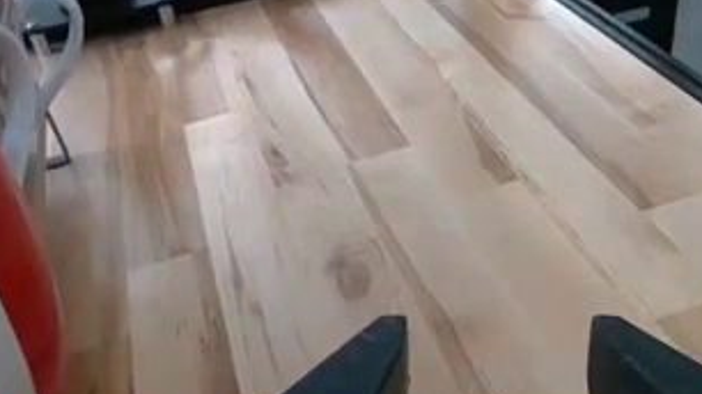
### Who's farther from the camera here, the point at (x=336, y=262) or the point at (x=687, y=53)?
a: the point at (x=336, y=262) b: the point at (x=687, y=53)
b

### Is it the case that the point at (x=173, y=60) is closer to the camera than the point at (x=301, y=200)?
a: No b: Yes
a

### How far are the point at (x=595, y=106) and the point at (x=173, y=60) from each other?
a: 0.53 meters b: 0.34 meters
b

